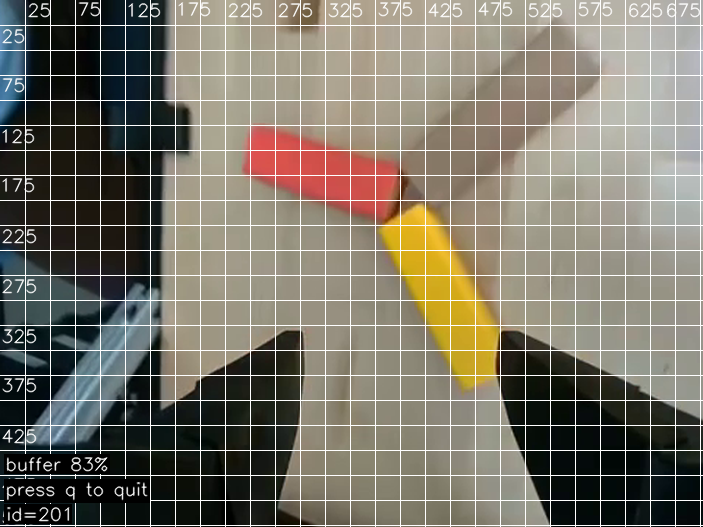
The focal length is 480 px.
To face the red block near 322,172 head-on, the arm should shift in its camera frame up.
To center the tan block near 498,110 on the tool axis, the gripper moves 1.6in right and 1.9in up.
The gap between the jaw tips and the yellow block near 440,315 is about 3.2in.
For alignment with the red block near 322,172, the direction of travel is left.
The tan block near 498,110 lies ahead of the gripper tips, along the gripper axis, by 3.4in.
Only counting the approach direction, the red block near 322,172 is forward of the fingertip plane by 4.3in.
